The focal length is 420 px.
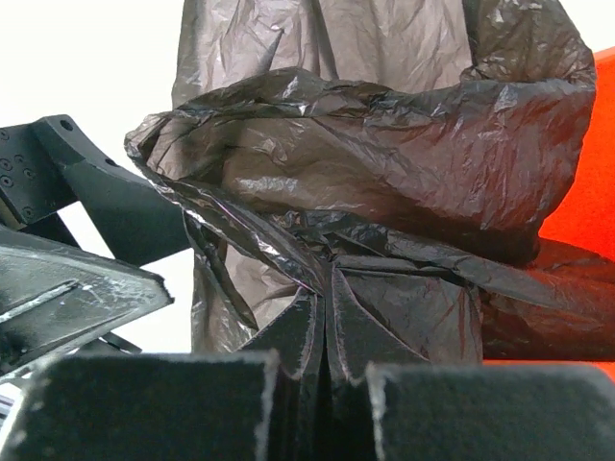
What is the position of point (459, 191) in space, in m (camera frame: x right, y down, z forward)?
(0.069, -0.018, 0.184)

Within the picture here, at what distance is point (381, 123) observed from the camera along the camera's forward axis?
0.178m

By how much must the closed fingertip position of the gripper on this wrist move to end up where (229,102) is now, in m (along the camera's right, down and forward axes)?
(-0.039, -0.071, 0.027)

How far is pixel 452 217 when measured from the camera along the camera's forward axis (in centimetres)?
18.6

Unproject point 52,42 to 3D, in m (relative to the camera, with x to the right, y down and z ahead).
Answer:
(-0.383, -0.283, 0.638)

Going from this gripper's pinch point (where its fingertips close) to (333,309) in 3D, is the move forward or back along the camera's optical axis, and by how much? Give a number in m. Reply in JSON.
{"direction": "back", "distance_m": 0.046}

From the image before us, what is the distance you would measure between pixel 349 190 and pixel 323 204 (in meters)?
0.013

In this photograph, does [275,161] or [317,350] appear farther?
[275,161]

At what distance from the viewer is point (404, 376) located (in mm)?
32

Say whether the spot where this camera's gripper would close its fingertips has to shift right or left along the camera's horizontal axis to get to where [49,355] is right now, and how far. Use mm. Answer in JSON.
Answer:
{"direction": "left", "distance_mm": 112}

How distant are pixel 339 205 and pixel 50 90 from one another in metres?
0.660

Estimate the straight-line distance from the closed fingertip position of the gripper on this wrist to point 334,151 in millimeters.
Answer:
58

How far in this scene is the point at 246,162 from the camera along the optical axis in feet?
0.589

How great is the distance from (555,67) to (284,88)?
0.132m

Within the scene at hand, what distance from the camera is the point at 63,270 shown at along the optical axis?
16.4 cm

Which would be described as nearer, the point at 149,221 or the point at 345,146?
the point at 345,146

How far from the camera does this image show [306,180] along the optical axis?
0.178m

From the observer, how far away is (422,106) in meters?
0.180

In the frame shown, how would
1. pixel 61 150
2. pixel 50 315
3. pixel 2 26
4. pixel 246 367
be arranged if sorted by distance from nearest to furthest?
pixel 246 367
pixel 50 315
pixel 61 150
pixel 2 26

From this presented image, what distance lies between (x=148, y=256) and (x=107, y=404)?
23.7 centimetres

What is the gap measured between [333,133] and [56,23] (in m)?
0.657

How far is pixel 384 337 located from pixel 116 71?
0.738 meters

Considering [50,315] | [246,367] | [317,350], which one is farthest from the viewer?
[50,315]

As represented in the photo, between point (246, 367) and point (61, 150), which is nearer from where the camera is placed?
point (246, 367)

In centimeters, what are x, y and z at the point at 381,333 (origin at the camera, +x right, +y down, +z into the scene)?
(1.6, 2.2, 8.8)

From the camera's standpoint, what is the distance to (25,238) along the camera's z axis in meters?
0.165

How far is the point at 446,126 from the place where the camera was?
18.0 cm
